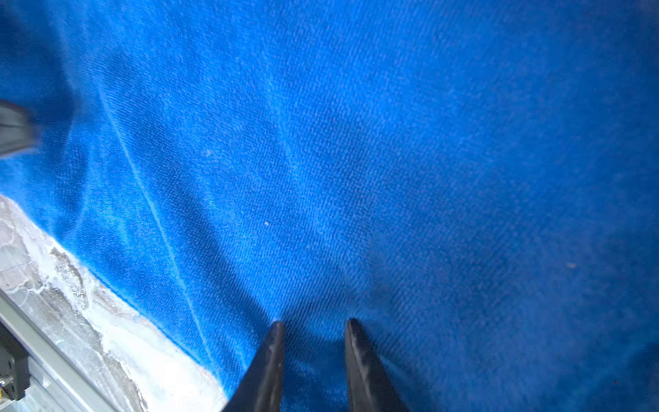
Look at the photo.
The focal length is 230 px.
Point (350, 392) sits 8 cm from the camera.
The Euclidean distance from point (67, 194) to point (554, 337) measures 22 cm.
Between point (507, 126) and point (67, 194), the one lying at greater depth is point (67, 194).
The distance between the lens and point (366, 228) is 8 cm.
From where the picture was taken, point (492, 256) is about 7 cm away.
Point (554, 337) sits 7 cm from the camera.
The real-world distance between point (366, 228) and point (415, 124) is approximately 3 cm.
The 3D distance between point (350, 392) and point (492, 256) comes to 6 cm.
